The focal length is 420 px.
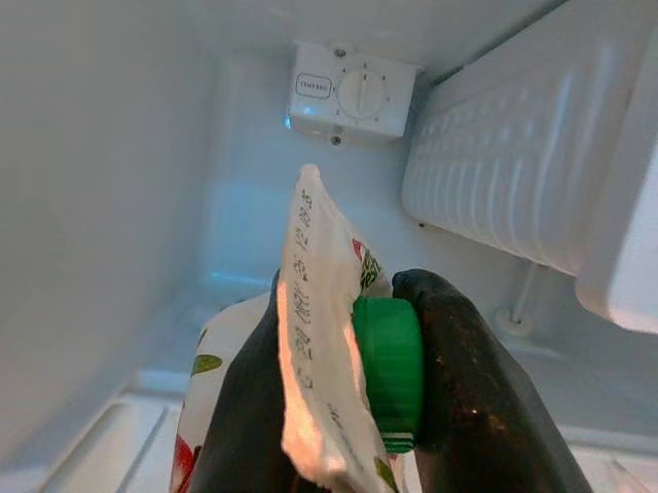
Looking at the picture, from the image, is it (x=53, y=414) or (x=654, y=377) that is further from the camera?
(x=654, y=377)

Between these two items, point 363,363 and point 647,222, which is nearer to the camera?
point 363,363

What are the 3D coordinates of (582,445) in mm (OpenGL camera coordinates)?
(142, -113, -230)

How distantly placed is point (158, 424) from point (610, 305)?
181mm

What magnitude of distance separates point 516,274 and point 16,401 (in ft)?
1.136

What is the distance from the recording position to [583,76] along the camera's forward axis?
0.131 meters

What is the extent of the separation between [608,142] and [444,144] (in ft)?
0.488

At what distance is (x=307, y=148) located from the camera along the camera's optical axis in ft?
1.103

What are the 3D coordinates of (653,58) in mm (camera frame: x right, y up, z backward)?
(81, 46, -103)

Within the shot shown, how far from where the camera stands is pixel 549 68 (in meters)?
0.153

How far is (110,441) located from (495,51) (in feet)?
0.847

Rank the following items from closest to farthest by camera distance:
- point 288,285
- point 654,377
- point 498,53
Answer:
point 288,285 < point 498,53 < point 654,377

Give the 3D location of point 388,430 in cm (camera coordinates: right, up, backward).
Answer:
(1.0, -3.1, -6.8)

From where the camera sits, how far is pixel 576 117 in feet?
0.428

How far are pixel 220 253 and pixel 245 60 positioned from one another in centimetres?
15.5

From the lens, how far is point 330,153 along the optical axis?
33.7 centimetres

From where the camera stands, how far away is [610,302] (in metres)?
0.105

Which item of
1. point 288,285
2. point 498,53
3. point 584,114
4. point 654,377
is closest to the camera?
point 288,285

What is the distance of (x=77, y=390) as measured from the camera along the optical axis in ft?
0.564

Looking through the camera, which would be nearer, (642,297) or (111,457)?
(642,297)

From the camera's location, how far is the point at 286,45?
0.293m

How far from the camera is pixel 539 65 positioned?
16.2 cm

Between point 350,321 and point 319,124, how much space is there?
0.839 ft
